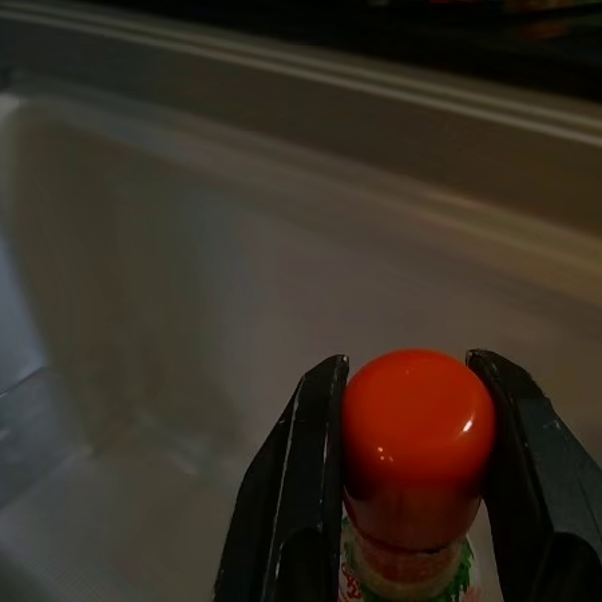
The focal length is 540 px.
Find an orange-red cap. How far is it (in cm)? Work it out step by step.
Pixel: (419, 414)
Endpoints: (418, 351), (418, 549)
Size in the image = 549 - 351 = 198 px
Physical size ≈ 3.1 cm
Depth = focal length * physical size / size in the image = 540 * 3.1 / 198 = 8.5 cm
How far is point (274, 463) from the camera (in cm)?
7.4
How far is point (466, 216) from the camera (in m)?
0.171
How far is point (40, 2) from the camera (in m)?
0.228
